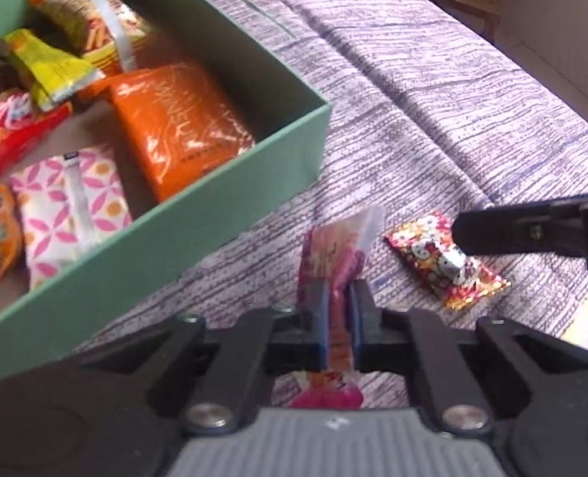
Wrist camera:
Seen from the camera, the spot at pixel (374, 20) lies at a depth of 12 in.
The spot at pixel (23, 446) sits 2 in from the camera.
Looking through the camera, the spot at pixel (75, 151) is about 9 in away.
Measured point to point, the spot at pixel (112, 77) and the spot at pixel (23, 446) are 10 in apart.
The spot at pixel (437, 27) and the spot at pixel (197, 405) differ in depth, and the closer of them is the spot at pixel (197, 405).
